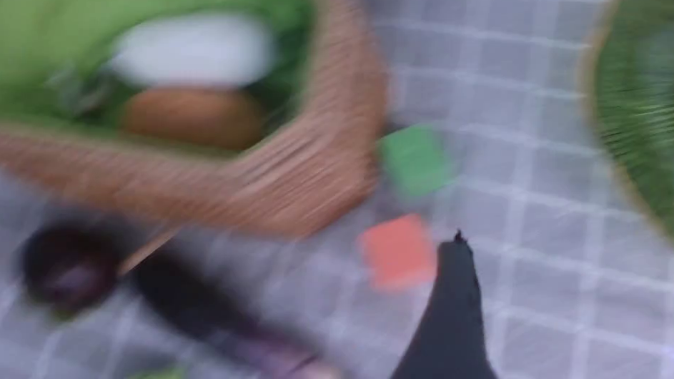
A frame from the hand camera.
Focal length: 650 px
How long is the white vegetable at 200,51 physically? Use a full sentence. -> Measured along its longest side, the white vegetable at 200,51 is about 10.4 centimetres.
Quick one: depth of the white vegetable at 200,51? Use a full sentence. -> The white vegetable at 200,51 is at a depth of 41.9 centimetres.
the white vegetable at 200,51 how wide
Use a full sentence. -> For the white vegetable at 200,51, the width is 4.8 centimetres.
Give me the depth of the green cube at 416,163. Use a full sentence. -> Looking through the camera, the green cube at 416,163 is about 42.5 centimetres away.
